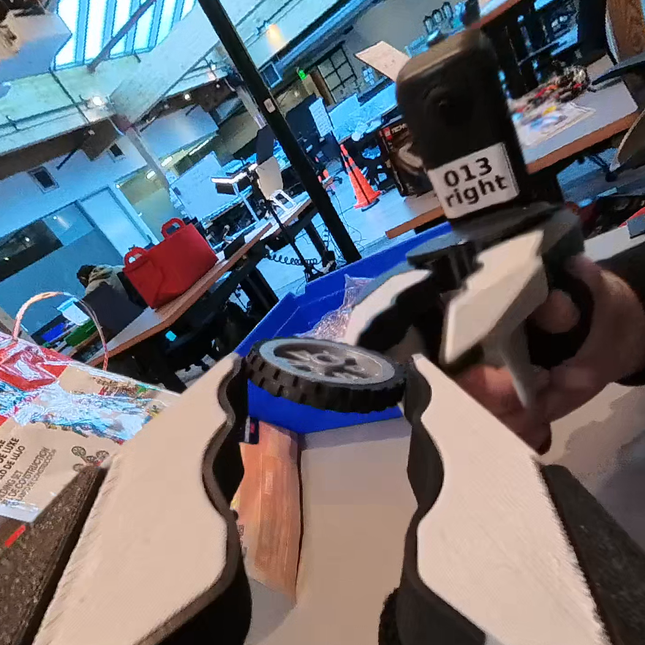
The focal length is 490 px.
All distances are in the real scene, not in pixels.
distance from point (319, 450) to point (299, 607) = 189 mm
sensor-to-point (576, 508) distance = 78 mm
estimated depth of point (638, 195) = 1744 mm
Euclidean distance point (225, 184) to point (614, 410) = 3098 mm
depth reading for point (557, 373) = 245 mm
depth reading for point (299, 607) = 327 mm
